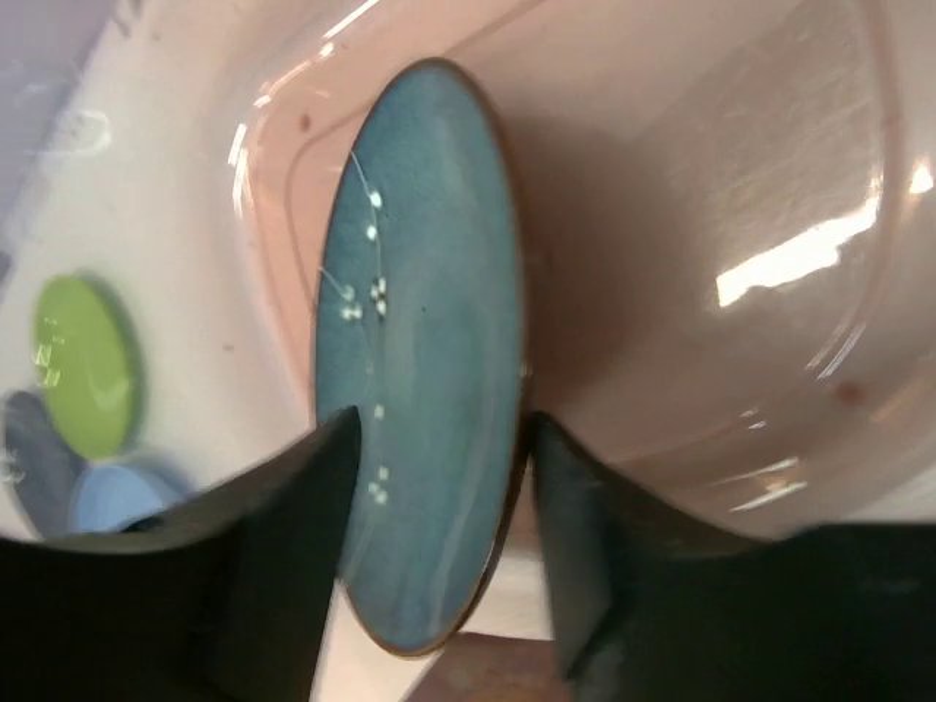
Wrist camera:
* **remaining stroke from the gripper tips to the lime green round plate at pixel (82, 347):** 214 millimeters
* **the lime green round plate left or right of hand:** Left
